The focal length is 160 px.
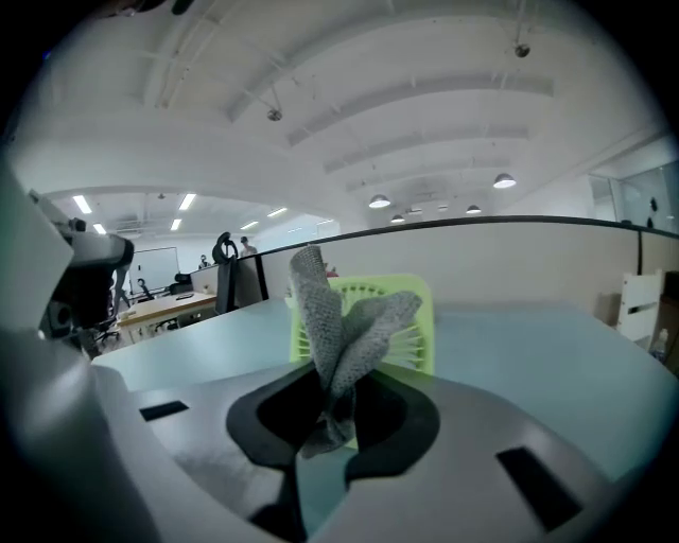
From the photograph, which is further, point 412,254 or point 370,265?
point 370,265

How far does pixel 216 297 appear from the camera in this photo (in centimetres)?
94.4

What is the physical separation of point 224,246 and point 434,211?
21.105 ft

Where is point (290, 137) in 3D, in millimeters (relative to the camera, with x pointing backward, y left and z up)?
(-2633, 1012, 2888)

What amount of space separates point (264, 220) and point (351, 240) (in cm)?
641.9

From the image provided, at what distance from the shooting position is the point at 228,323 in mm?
477

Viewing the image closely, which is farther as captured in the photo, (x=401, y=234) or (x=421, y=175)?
(x=421, y=175)

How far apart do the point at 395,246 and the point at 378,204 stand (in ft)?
11.87

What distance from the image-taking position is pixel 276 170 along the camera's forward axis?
280.2 centimetres

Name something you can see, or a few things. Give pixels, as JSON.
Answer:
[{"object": "grey mesh cloth", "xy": [342, 322]}]

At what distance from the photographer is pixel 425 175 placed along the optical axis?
4.14 meters

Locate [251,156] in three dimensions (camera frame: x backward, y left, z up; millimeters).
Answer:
(-2305, 1586, 2187)

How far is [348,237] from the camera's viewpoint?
0.56 meters

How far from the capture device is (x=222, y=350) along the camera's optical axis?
0.32 metres

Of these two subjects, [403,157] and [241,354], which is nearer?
[241,354]

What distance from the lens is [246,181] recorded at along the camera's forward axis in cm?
234.8

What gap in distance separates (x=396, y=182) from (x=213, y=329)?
19.278 feet

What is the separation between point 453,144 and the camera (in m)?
2.75
